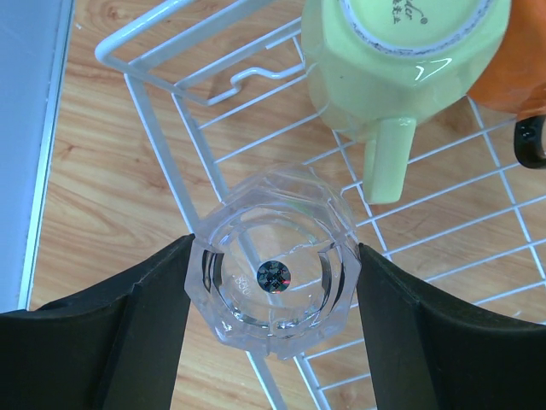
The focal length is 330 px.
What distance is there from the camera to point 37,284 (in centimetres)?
33.2

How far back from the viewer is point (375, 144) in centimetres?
14.8

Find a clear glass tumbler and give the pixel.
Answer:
(274, 294)

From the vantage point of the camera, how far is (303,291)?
13.3 cm

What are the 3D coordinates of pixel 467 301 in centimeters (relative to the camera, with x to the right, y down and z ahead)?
(15.2, 7.5, 26.4)

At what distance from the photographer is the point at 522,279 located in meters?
0.255

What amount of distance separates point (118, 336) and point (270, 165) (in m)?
0.212

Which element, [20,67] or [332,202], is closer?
[332,202]

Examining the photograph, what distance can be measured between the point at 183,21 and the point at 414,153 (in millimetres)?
214

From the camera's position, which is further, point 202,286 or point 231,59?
point 231,59

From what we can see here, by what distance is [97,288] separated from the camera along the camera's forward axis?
0.089 meters

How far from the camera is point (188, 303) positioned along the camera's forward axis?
0.132 meters

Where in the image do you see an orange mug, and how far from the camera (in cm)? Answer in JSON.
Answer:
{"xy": [522, 81], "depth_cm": 15.9}

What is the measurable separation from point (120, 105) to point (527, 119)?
300 millimetres

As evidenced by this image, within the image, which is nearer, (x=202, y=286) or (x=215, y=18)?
(x=202, y=286)

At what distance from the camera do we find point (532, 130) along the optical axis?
0.599 feet

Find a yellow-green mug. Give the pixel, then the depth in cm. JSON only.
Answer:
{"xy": [400, 51], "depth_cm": 10.6}

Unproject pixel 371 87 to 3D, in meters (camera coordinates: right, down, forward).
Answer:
(0.033, -0.043, 0.119)

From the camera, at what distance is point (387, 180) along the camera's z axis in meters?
0.156

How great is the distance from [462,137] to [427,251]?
92 mm
